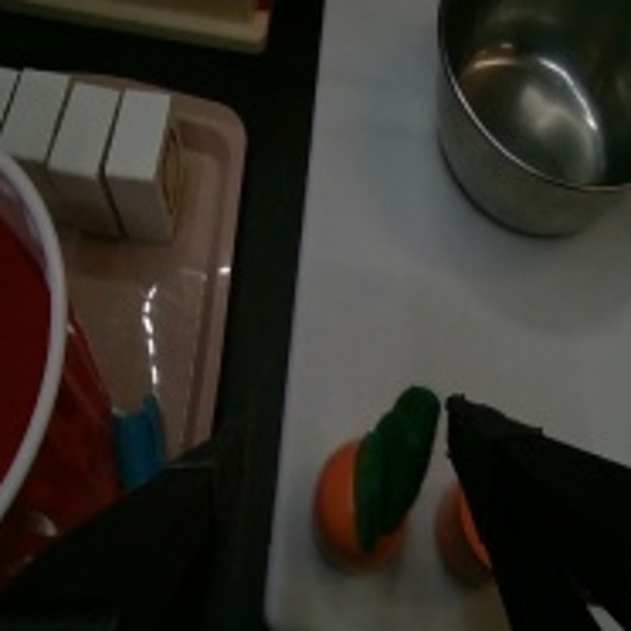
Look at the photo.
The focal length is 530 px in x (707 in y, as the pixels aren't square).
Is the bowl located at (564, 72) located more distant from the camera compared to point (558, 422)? Yes
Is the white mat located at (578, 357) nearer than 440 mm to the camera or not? Yes
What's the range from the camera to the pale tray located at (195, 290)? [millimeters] Approx. 250 mm
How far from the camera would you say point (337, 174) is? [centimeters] Approx. 27.6 cm
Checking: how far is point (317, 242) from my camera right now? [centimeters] Approx. 26.3 cm
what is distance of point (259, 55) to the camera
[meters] Approx. 0.300 m
